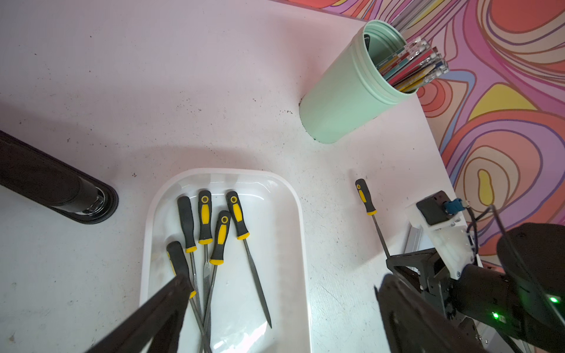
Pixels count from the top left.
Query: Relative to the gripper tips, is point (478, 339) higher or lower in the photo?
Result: lower
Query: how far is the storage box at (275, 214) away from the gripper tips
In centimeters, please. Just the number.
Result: 19.7
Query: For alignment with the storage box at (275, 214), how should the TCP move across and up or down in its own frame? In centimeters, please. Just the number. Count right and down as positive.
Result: -1.1, 9.3
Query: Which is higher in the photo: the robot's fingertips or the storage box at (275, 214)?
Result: the storage box at (275, 214)
